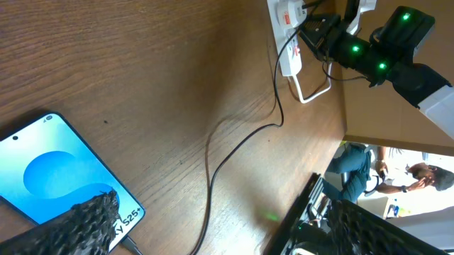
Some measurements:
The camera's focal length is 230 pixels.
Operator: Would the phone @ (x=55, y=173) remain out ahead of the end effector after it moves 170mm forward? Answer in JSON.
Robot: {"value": false}
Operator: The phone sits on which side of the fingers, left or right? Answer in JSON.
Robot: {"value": "left"}
